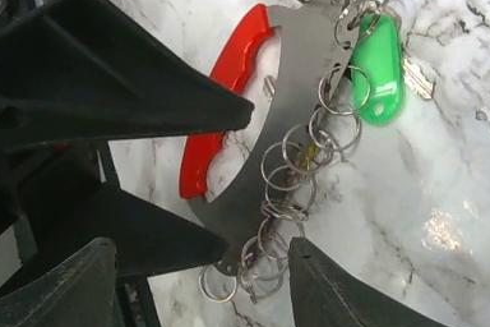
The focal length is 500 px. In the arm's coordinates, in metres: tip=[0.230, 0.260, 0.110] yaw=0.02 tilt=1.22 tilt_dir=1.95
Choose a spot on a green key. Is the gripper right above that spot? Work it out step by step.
Green key: pixel (377, 55)
Where the gripper would land: (362, 259)
Offset right in the image ≈ 0.018 m
Offset up in the image ≈ 0.087 m
Image right, in the arm's axes = (cos(yaw), sin(yaw)) = (cos(0.02), sin(0.02)) = (1.000, 0.020)
Image up, in the arm's axes = (-sin(yaw), cos(yaw)) = (-0.020, 1.000)
Move = offset right × image right + offset up × image up = 0.018 × (1.000, 0.020) + 0.087 × (-0.020, 1.000) = (0.016, 0.087) m
Goal = tip + move = (0.230, 0.260) + (0.016, 0.087) = (0.246, 0.347) m
Distance to move = √(0.016² + 0.087²) = 0.088 m
Lined up (within 0.02 m)? 0.088 ≥ 0.02, so no
